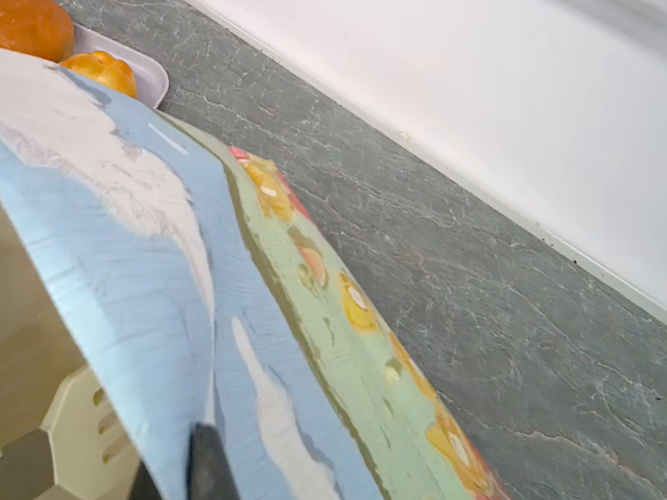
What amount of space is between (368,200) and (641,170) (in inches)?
8.69

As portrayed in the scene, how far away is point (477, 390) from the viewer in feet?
1.45

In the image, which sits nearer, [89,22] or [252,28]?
[89,22]

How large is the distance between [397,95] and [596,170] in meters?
0.17

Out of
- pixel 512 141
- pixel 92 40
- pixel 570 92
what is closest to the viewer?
pixel 92 40

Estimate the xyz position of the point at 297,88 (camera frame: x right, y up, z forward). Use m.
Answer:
(-0.036, 0.154, 0.542)

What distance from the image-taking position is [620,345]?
52.5 cm

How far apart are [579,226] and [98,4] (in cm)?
50.9

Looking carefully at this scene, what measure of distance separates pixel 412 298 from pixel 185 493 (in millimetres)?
392

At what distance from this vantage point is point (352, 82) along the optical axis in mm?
575

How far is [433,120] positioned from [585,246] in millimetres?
171

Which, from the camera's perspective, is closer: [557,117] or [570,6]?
[570,6]

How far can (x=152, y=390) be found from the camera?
0.08 meters

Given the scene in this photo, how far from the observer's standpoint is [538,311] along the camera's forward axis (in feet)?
1.67

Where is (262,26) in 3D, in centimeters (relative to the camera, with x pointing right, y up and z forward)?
(-7.6, 23.4, 57.5)

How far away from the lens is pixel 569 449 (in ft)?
1.48

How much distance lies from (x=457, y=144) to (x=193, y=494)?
0.53 m

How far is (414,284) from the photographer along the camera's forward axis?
47.1 centimetres

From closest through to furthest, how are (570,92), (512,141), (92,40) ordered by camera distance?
1. (92,40)
2. (570,92)
3. (512,141)

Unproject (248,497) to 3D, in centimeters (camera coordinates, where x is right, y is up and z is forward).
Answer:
(-1.7, -4.2, 10.5)

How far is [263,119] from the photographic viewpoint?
50.1cm

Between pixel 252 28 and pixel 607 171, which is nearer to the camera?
pixel 607 171

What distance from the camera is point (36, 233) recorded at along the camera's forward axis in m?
0.08
